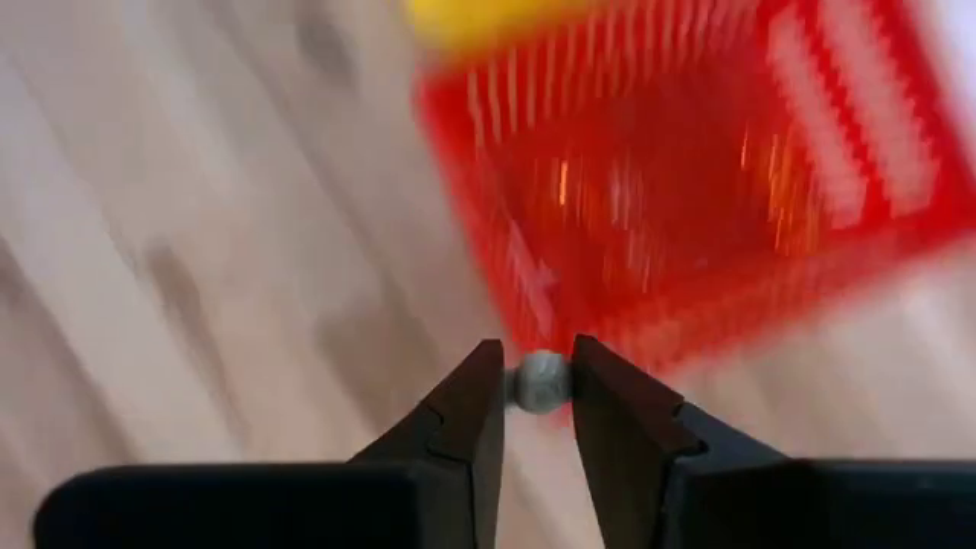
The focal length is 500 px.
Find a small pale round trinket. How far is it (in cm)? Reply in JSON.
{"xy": [537, 380], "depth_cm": 10.2}
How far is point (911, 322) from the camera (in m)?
0.205
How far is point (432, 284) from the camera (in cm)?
20.5
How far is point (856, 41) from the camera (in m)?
0.204
